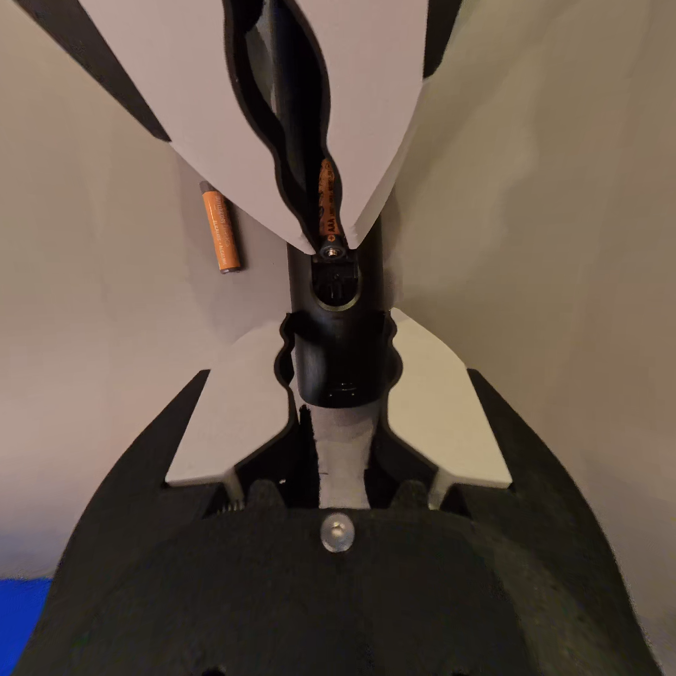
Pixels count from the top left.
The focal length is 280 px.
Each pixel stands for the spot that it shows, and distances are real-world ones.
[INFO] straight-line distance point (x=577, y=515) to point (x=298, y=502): 5.8 inches
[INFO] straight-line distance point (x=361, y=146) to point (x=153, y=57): 1.9 inches
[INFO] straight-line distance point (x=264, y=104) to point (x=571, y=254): 5.7 inches
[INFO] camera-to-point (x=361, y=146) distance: 2.9 inches
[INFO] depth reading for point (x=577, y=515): 2.2 inches
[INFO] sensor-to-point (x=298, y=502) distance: 6.7 inches
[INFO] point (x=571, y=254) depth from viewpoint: 5.3 inches
